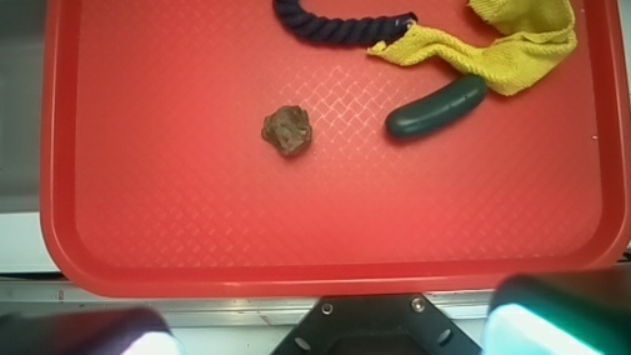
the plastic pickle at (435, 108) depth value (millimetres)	273
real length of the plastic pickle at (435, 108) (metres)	0.07
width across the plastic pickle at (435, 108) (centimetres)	2
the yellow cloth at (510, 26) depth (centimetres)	29
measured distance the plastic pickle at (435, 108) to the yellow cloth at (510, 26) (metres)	0.08
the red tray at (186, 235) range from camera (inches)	11
